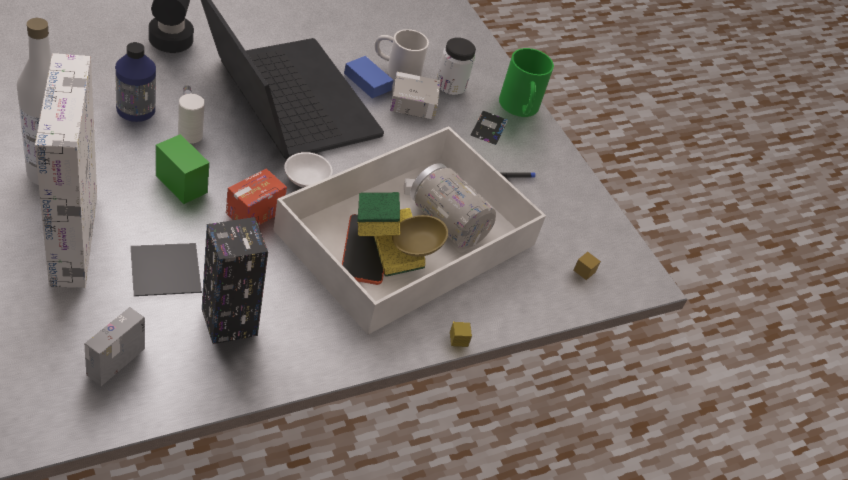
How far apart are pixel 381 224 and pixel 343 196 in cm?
16.9

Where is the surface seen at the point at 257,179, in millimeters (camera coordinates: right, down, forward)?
(-278, -101, 1769)

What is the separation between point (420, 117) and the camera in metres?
2.056

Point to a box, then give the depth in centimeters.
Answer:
(115, 346), 148.6 centimeters

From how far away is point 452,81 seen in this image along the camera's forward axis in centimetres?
209.2

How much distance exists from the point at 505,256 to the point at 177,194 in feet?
1.861

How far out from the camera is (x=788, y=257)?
10.683 feet

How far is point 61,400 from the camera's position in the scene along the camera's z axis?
1486 millimetres

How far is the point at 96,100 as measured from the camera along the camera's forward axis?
1915 mm

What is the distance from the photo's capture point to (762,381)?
2890 millimetres

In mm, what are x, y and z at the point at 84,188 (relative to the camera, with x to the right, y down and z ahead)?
(-494, -75, 1540)

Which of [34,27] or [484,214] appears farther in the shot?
[484,214]

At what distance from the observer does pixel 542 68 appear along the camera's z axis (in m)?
2.114

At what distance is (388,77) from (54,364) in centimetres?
87.7

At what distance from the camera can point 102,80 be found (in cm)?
195.5

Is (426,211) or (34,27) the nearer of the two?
(34,27)

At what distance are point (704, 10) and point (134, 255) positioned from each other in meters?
3.063

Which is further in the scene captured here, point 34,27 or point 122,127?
point 122,127
